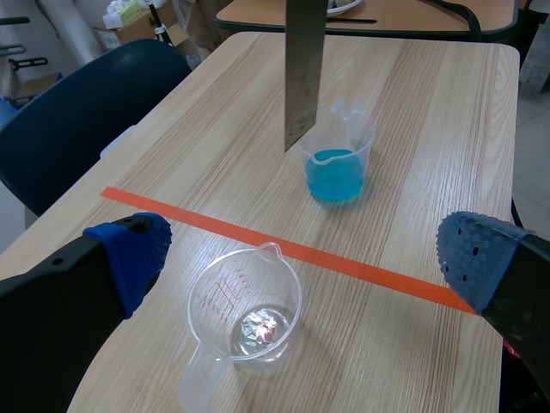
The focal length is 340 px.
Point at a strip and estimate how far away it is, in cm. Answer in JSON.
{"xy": [411, 286], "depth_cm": 34.6}
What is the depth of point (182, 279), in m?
0.395
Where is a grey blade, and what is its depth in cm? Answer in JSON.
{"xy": [302, 49], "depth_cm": 22.7}
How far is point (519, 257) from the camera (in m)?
0.075
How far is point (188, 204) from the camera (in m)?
0.471
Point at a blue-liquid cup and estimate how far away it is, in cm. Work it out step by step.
Location: (335, 148)
Edge pixels: (322, 199), (344, 108)
Size in pixels = √((344 - 322)² + (199 - 108)²) = 94 px
True size ≈ 11.7 cm
Distance from the camera = focal length · true size / size in pixels = 340 · 11.7 / 94 = 42.3 cm
